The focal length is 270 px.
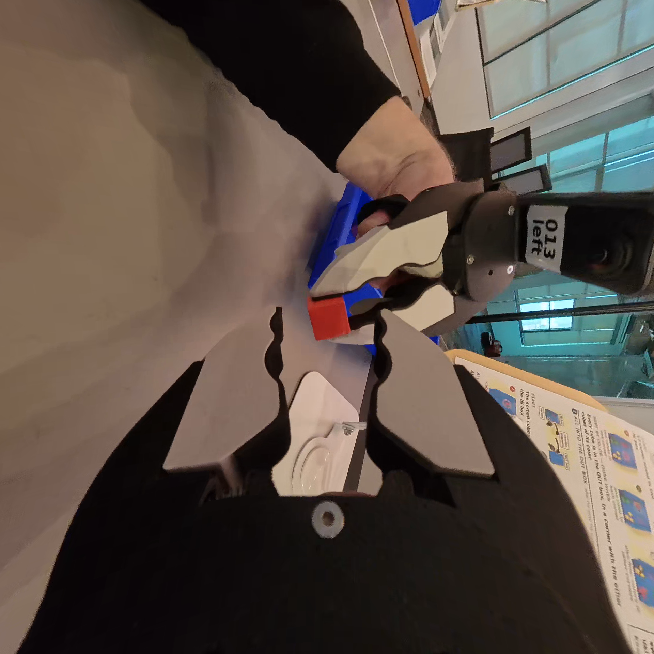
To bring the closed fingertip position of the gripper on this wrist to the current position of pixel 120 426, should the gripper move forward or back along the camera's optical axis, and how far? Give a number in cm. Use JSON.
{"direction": "forward", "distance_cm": 5.6}

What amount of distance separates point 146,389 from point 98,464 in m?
0.055

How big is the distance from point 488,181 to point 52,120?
48.90 inches

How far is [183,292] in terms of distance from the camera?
9.68 inches

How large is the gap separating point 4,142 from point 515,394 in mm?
469

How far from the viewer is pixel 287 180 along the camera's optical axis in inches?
14.50

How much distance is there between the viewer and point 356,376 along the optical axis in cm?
47.5

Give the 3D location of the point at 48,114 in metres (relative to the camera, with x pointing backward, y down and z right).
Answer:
(-0.182, -0.141, -0.185)

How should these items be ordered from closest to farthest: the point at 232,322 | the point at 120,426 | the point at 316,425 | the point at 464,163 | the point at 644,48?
the point at 120,426 → the point at 232,322 → the point at 316,425 → the point at 464,163 → the point at 644,48

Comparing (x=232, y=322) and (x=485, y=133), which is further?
(x=485, y=133)

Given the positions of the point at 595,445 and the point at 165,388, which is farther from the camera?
the point at 595,445

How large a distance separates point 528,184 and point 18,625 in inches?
65.52

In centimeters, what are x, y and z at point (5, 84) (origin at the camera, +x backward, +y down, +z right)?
(-16.7, -14.8, -19.6)

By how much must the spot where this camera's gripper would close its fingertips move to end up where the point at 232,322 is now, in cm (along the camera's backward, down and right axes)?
(-14.0, 0.2, -9.8)

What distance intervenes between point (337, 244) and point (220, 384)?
1.040ft

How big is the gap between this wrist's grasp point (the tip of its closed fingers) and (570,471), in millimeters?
318

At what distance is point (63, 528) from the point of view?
0.174m

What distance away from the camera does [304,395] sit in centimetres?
35.8

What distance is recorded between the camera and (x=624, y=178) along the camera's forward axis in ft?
13.610

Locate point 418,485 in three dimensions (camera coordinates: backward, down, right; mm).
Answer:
(-67, 38, 22)

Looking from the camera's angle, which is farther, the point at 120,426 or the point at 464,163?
the point at 464,163

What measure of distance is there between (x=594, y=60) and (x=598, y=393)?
4.750 metres

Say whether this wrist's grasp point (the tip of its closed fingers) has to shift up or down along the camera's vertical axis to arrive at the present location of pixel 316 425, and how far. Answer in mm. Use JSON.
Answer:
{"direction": "down", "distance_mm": 142}

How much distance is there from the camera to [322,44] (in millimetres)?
210

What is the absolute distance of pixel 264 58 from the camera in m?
0.221

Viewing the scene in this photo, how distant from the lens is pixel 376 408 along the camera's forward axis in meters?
0.077

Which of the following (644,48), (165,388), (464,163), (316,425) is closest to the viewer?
(165,388)
